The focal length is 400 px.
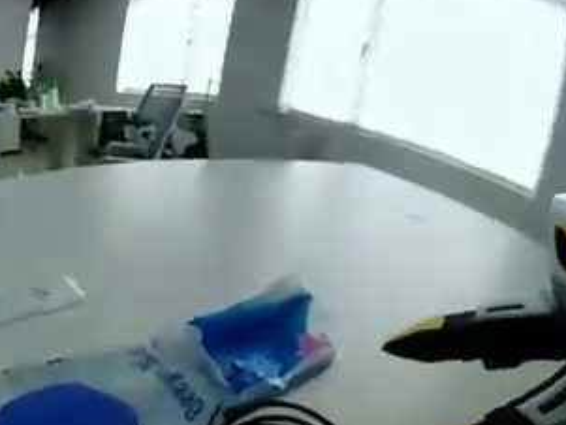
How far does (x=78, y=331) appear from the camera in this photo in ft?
0.79

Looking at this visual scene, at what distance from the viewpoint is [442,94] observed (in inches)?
79.80

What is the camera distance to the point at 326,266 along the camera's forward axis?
379 mm

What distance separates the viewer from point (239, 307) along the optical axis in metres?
0.27

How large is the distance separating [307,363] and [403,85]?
2223mm

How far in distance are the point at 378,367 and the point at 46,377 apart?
22.8 centimetres

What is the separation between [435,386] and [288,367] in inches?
4.37

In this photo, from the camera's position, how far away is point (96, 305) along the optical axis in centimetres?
27.1

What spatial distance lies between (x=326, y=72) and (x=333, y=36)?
0.26 m

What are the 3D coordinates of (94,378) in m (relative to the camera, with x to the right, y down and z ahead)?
(-0.116, 0.097, 0.209)

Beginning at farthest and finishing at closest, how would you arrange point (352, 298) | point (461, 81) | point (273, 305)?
point (461, 81) → point (352, 298) → point (273, 305)

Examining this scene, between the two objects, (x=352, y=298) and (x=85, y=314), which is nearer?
(x=85, y=314)

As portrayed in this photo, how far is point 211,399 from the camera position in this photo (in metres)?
0.21

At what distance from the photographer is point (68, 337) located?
236mm

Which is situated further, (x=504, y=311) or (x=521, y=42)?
(x=521, y=42)

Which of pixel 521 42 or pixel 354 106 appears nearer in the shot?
pixel 521 42

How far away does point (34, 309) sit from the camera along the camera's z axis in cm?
25.4

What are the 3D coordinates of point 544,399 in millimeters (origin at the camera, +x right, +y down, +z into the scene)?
(100, 63, 114)

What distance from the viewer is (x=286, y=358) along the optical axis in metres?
0.25

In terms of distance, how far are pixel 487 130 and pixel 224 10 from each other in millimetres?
2220

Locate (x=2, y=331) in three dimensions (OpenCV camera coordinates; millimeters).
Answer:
(-202, 73, 226)

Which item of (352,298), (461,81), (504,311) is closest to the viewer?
(504,311)

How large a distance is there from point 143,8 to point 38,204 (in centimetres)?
400.8
